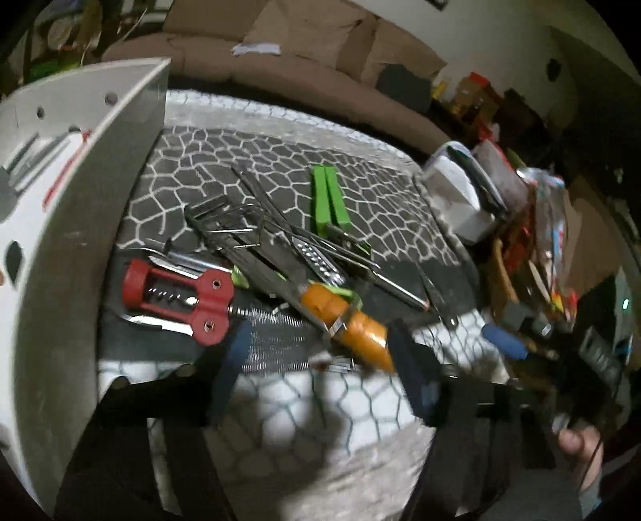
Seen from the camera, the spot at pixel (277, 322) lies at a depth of 0.182m.
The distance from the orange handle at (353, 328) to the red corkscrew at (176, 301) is 0.132m.
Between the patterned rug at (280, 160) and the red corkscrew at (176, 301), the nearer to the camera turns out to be the red corkscrew.
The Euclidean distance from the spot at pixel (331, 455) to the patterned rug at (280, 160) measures 0.357m.
